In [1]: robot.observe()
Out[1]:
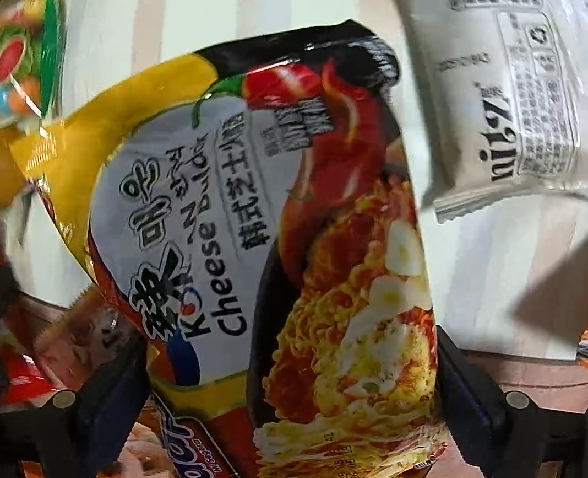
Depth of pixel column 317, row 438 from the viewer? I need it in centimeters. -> It's roughly 7.8 cm from the lens.
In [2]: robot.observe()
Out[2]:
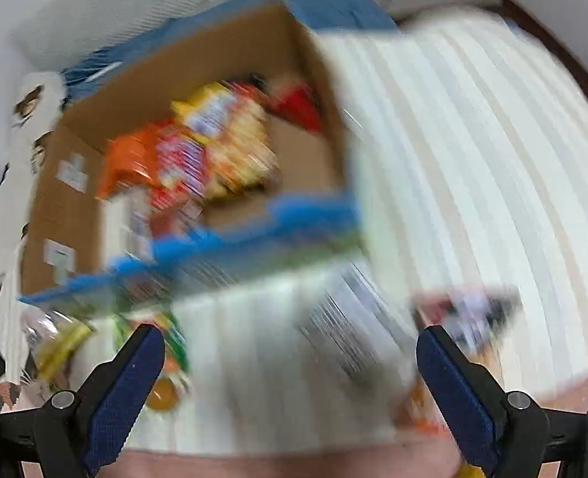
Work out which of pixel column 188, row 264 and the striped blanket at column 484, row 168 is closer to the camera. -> Pixel column 188, row 264 is closer to the camera.
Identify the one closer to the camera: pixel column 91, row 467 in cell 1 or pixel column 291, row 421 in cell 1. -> Pixel column 91, row 467 in cell 1 is nearer.
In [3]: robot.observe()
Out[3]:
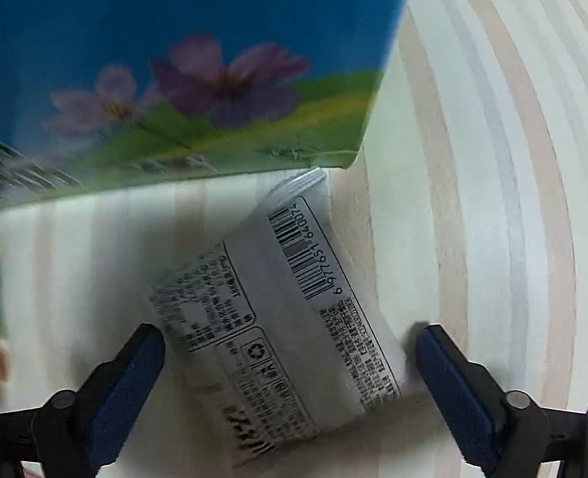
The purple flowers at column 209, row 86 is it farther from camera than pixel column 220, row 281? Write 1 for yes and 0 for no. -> 0
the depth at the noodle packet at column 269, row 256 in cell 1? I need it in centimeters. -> It's roughly 7.3 cm from the lens.
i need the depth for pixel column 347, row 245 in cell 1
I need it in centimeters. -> 7.2 cm or so.
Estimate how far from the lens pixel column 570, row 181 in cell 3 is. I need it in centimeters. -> Roughly 12.6 cm.
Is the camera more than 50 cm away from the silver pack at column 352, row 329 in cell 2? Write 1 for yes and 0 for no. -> 0
